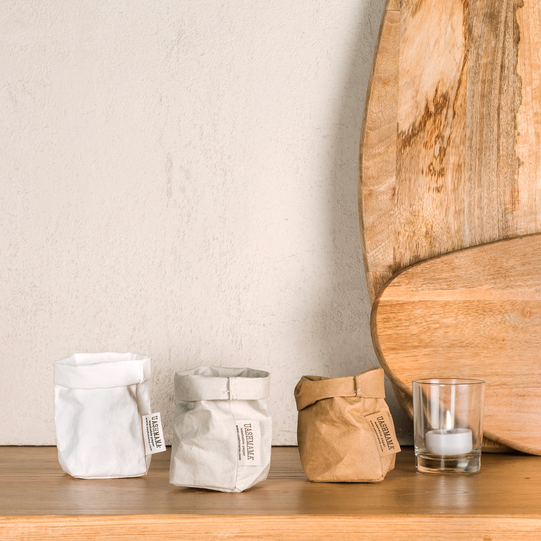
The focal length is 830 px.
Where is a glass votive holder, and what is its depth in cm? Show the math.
Position in the image: (448, 424)
Endpoints: (447, 472), (449, 379)
Apparent size = sqrt((449 - 447)^2 + (472 - 379)^2) = 93 px
True size ≈ 8.3 cm
Distance = focal length * true size / apparent size = 830 * 8.3 / 93 = 74.1 cm
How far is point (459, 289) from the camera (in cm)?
80.4
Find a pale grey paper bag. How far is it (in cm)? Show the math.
Position in the image: (221, 429)
Endpoints: (215, 489), (225, 368)
Apparent size = sqrt((225 - 215)^2 + (489 - 368)^2) = 121 px
True size ≈ 10.2 cm
Distance = focal length * true size / apparent size = 830 * 10.2 / 121 = 70.0 cm
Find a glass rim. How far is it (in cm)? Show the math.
Position in the image: (448, 381)
Endpoints: (411, 381), (485, 382)
Apparent size = sqrt((485 - 411)^2 + (382 - 381)^2) = 74 px
True size ≈ 6.9 cm
Distance = focal length * true size / apparent size = 830 * 6.9 / 74 = 77.4 cm
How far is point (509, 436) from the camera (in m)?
0.801
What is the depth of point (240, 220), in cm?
85.7
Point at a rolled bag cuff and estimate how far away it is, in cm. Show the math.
Position in the image: (101, 374)
Endpoints: (54, 376), (149, 371)
Apparent size = sqrt((149 - 54)^2 + (376 - 371)^2) = 95 px
True size ≈ 8.5 cm
Distance = focal length * true size / apparent size = 830 * 8.5 / 95 = 74.3 cm
